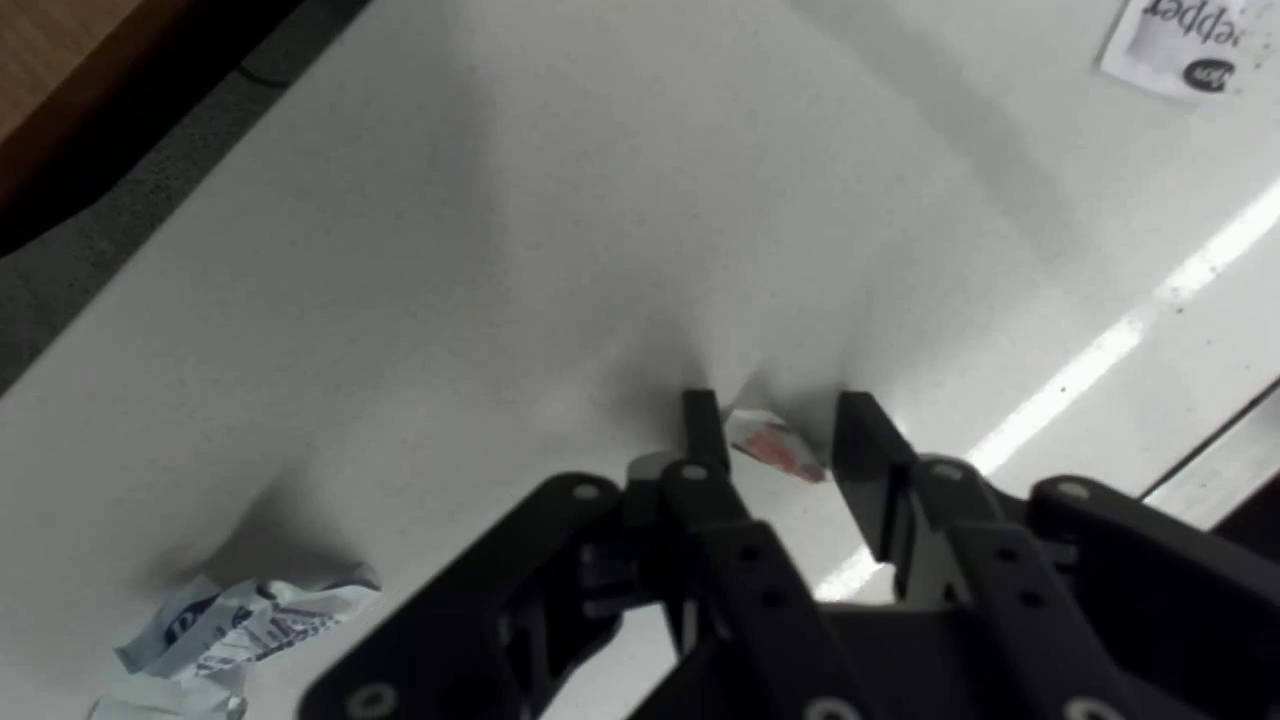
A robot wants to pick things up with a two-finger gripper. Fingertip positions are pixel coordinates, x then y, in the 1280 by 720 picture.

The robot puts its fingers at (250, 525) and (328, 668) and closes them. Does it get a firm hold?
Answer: Yes

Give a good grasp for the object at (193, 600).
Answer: [[232, 497], [325, 702]]

